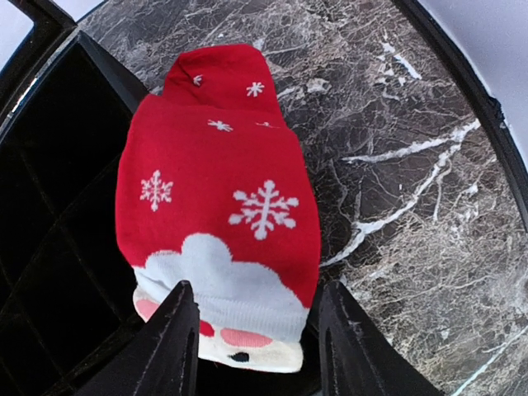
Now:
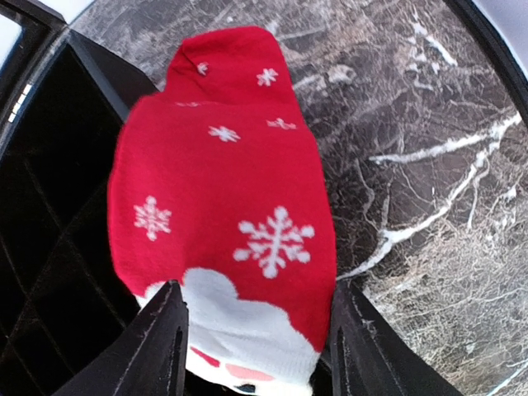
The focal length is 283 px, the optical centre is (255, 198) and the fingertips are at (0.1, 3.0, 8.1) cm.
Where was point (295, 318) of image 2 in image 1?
[285, 277]
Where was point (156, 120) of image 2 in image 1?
[162, 110]
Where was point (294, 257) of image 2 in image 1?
[281, 222]
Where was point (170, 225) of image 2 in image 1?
[171, 195]
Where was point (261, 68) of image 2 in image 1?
[250, 81]
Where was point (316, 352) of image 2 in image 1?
[305, 308]
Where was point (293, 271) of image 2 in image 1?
[281, 234]
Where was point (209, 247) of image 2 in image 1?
[206, 213]
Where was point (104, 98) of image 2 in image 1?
[112, 90]
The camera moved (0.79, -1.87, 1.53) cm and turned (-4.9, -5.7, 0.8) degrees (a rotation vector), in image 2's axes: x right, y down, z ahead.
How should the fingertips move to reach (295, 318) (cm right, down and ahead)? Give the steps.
In image 1: (285, 277)
Lens distortion: too large to triangulate
Estimated depth ≈ 8.3 cm
Right of the camera ≈ 1.3 cm
Down from the camera ≈ 3.8 cm
Offset = (right, down, depth) - fingertips = (1.3, 3.8, 8.3) - (0.1, 3.0, 8.1) = (1.2, 0.8, 0.2) cm
Would the fingertips close on that exact spot? yes
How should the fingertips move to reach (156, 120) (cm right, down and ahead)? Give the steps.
In image 1: (162, 110)
Lens distortion: small
Corrected for the turn = (162, 110) rotated by (4.9, 5.7, -0.8) degrees = (189, 87)
Parallax in x = 189 - 156 = 33 px
Pixels from centre = 189 - 255 = -66 px
Depth = (focal length · move right - pixels from centre · move ahead) / parallax = (283 · 0.79 - (-66) · 1.53) / 33 = (223.57 - (-100.98)) / 33 = 324.55 / 33 = 9.8 cm
Right of the camera ≈ -3.7 cm
Down from the camera ≈ -2.9 cm
Offset = (right, down, depth) - fingertips = (-3.7, -2.9, 9.8) - (0.1, 3.0, 8.1) = (-3.8, -5.9, 1.7) cm
Would the fingertips close on that exact spot? no
